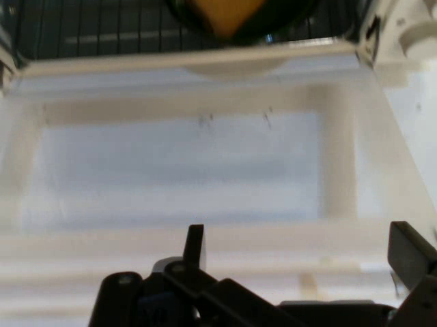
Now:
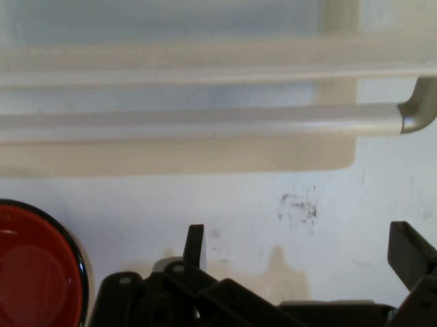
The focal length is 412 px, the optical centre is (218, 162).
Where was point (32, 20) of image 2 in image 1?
[68, 174]
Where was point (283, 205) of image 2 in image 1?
out of view
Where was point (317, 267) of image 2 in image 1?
out of view
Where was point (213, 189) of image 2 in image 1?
out of view
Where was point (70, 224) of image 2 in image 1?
out of view
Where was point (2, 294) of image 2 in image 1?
out of view
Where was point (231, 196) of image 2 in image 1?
out of view
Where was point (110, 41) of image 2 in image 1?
[135, 192]
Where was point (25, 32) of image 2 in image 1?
[62, 185]
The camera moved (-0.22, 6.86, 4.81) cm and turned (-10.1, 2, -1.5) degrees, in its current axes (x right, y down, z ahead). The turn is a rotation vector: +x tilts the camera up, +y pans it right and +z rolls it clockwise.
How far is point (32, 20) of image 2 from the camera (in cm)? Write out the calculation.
In image 1: (68, 174)
Lens distortion: small
With the camera's turn undone = (68, 174) rotated by (10.1, -2, 1.5) degrees = (50, 96)
Disparity in y = 96 − 20 = 76 px
Pixels from centre = 96 − 162 = -66 px
Depth = (focal length × move down − pixels from centre × move ahead) ÷ disparity = (412 × 6.86 − (-66) × 4.81) ÷ 76 = (2826.32 − (-317.46)) ÷ 76 = 3143.78 ÷ 76 = 41.4 cm
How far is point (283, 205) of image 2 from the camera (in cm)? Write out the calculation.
In image 1: out of view, so can't triangulate
Depth ≈ 37.6 cm
